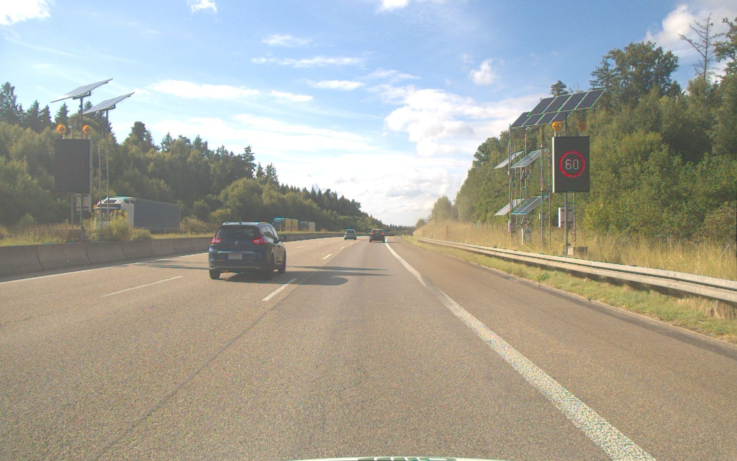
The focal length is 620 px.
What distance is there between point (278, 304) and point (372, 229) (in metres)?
64.1

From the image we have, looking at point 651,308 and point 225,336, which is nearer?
point 225,336

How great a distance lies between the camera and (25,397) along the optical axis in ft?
18.2

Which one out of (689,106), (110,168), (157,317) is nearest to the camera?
(157,317)

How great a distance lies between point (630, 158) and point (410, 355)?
45782 millimetres

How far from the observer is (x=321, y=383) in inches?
245

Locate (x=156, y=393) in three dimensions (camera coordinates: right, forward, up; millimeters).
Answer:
(-2030, 5754, -1475)

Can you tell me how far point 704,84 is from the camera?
6971 cm

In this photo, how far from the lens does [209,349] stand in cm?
783

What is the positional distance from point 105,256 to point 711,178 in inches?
1420

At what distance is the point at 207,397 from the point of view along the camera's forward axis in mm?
5668

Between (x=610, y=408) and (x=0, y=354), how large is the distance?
6.75 m

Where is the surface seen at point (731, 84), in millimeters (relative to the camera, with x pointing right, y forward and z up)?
(29263, 50854, 11103)

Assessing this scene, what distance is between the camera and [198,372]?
6592mm

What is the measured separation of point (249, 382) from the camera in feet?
20.4

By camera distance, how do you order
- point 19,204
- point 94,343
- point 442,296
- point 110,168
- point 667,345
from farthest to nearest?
point 19,204
point 110,168
point 442,296
point 667,345
point 94,343

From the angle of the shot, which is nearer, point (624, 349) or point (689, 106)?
point (624, 349)

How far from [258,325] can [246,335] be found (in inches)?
41.4

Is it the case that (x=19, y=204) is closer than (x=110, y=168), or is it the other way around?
(x=110, y=168)

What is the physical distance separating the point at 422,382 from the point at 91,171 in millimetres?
22065

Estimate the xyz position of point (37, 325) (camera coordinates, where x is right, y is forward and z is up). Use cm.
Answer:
(-522, 958, -145)

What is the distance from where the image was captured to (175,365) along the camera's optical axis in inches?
271

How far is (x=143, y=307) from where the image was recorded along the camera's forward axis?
39.2ft
